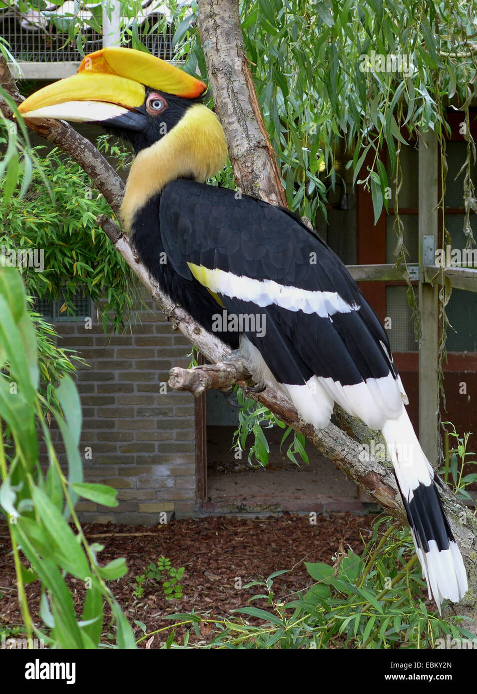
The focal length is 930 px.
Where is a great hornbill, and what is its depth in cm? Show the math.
Location: (252, 272)
Edges: (90, 56), (464, 589)
Apparent span = sqrt((464 - 90)^2 + (589 - 56)^2) = 651 px
True span: about 94.0 cm
Depth = focal length * true span / apparent span = 930 * 94.0 / 651 = 134.3 cm
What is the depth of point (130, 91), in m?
1.417
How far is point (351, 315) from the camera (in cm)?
130.7
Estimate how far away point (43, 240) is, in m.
1.832
